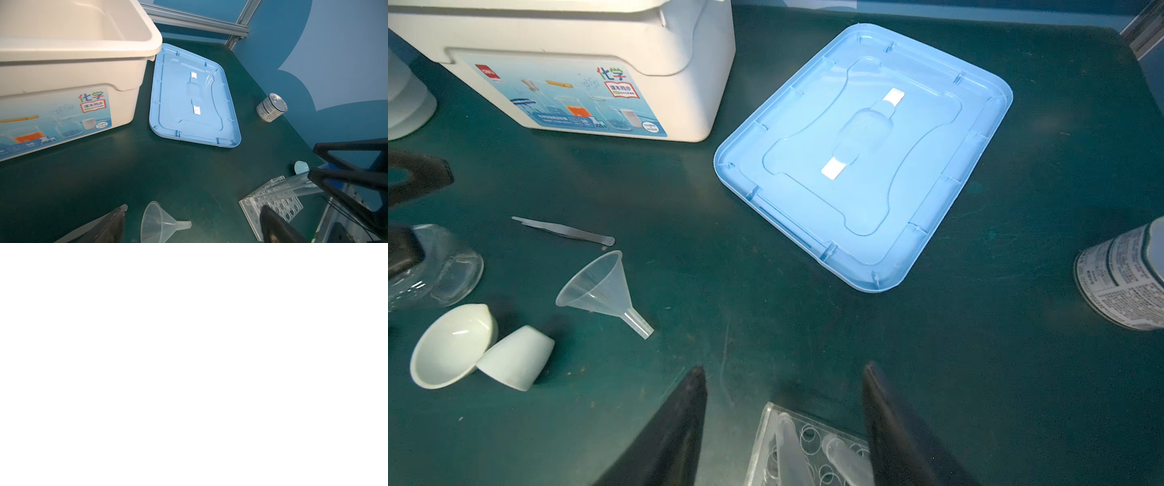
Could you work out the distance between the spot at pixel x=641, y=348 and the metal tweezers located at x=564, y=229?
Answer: 6.3 inches.
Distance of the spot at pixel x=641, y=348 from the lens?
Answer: 10.0 inches.
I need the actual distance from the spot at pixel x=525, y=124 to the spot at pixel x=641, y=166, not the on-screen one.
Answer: 6.9 inches.
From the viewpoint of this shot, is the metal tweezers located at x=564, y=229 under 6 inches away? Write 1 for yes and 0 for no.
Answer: 0
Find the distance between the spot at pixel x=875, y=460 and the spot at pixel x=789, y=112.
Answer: 13.5 inches.
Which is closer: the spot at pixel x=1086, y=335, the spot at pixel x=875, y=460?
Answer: The spot at pixel x=875, y=460.
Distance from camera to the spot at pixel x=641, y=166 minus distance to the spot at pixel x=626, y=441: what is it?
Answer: 4.7 inches.
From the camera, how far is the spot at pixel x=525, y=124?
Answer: 14.3 inches.
